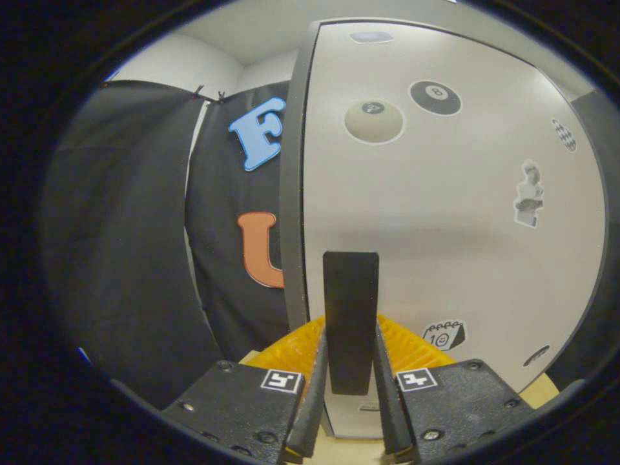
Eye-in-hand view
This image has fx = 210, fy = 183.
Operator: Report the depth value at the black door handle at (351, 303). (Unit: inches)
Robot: about 4.7 inches
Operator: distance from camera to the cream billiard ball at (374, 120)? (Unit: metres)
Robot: about 0.145 metres
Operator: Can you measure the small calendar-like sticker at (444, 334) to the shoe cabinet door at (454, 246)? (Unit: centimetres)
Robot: about 9.0 centimetres
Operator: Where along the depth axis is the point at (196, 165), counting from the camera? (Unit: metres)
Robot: about 1.000 metres
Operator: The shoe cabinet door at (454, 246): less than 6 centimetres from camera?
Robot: no
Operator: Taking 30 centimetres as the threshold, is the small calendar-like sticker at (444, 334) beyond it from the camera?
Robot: no
